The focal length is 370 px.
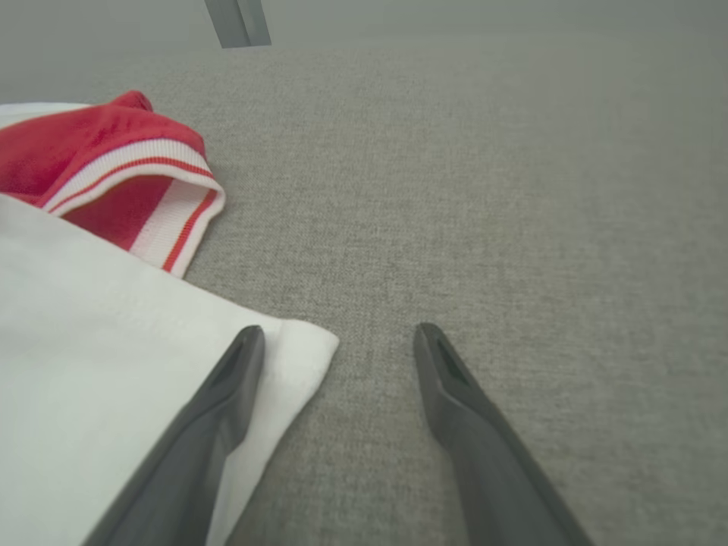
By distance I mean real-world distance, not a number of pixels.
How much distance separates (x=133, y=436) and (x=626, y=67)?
0.232m

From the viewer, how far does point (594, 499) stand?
73 mm

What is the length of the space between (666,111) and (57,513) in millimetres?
229

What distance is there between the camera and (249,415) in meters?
0.080

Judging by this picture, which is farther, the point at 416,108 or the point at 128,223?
the point at 416,108

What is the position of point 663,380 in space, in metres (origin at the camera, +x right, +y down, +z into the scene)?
(0.068, 0.025, 0.087)

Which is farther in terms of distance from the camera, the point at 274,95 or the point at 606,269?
the point at 274,95

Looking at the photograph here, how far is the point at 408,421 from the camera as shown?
0.275 ft

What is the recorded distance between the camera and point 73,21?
0.493m

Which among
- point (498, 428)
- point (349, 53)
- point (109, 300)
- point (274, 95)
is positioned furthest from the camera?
point (349, 53)

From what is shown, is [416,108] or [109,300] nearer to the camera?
[109,300]

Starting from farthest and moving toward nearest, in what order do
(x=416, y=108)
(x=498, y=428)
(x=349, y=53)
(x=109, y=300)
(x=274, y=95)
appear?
(x=349, y=53) → (x=274, y=95) → (x=416, y=108) → (x=109, y=300) → (x=498, y=428)

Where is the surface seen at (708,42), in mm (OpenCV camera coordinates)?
(165, -110, 190)

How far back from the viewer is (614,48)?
0.622 ft

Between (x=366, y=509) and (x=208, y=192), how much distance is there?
0.109 m

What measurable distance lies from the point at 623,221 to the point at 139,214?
151 millimetres

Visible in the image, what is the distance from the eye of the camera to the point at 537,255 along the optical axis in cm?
11.1

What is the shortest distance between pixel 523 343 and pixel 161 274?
0.098 m

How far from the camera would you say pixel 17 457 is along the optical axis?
7.6 cm

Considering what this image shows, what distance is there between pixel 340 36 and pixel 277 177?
43.0 cm

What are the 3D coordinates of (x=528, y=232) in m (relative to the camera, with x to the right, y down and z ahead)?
(0.049, -0.012, 0.117)

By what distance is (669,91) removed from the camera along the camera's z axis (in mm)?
162

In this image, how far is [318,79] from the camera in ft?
0.641
